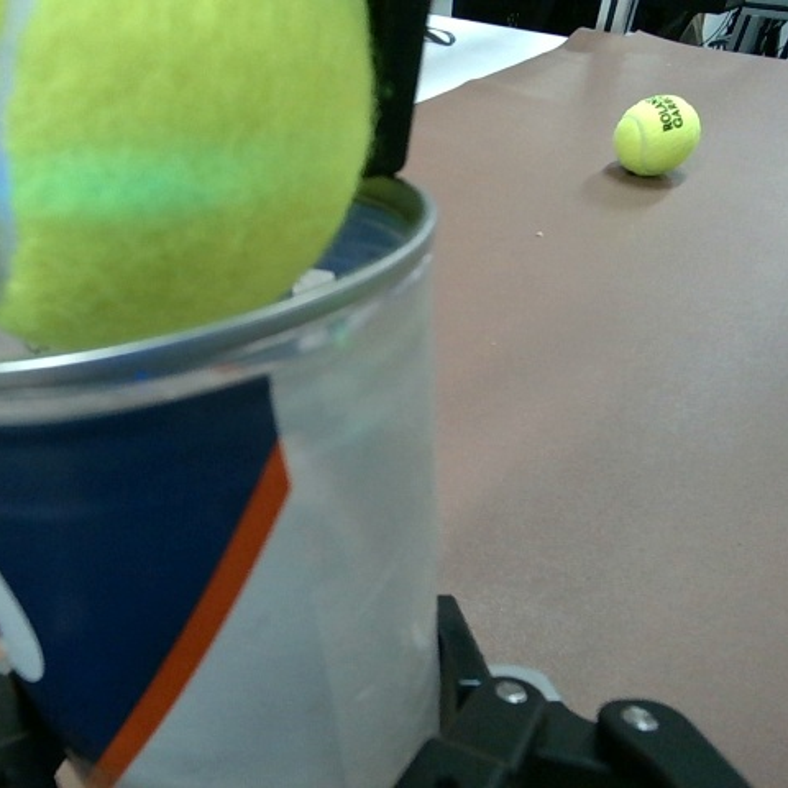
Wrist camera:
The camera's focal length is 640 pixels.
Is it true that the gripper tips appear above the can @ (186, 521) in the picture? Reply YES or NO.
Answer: NO.
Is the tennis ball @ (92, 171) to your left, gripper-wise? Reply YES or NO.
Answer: YES
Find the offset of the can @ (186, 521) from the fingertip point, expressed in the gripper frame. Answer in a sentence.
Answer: Shift 0.1 inches to the left, 2.2 inches up and 3.4 inches back.
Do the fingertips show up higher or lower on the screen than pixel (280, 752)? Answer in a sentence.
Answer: In the frame, the fingertips appear higher than pixel (280, 752).
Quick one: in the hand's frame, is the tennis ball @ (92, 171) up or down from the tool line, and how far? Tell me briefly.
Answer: 3.7 inches up in the wrist view.
